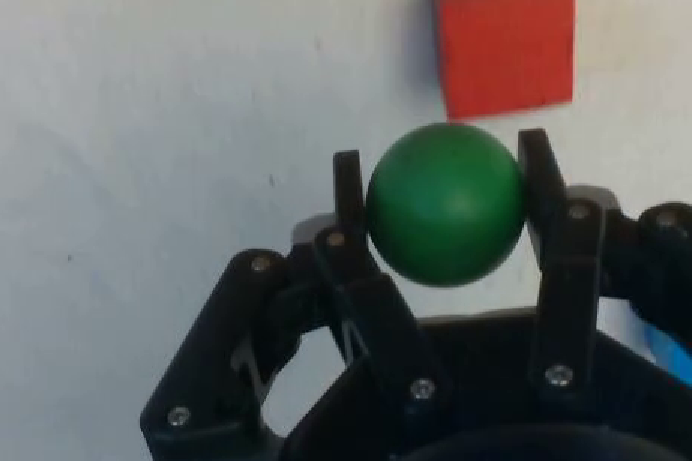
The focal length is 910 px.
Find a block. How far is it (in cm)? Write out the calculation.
Location: (503, 8)
Opposite edges: (438, 44), (573, 22)
Apparent size = √((573 - 438)² + (44 - 22)²) = 137 px
True size ≈ 5.1 cm
Distance = focal length × true size / apparent size = 910 × 5.1 / 137 = 33.9 cm
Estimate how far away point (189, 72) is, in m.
0.41
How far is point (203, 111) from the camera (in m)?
0.42
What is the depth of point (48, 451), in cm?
54.1
